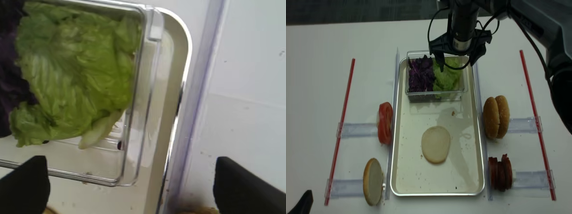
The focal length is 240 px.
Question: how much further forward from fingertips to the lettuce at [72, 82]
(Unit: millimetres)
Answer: Approximately 91 mm

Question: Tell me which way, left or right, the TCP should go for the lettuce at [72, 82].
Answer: Left

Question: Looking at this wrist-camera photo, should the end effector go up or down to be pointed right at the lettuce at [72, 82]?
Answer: Up

